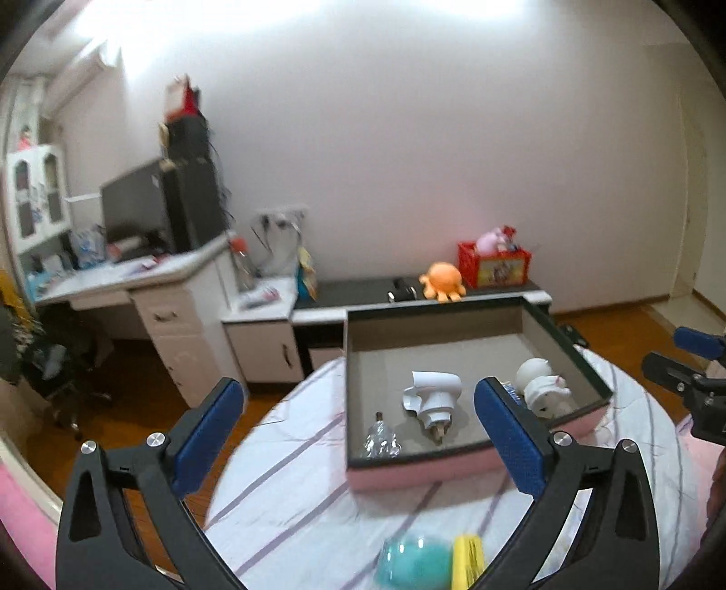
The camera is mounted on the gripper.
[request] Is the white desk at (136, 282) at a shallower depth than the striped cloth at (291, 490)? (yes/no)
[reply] No
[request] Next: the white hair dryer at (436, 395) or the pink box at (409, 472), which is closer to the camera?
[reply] The pink box
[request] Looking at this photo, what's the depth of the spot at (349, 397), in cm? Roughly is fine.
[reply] 28 cm
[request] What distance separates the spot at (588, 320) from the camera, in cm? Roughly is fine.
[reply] 151 cm
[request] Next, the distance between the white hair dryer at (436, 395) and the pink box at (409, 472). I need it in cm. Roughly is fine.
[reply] 8 cm
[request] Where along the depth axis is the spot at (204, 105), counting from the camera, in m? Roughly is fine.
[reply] 0.99 m
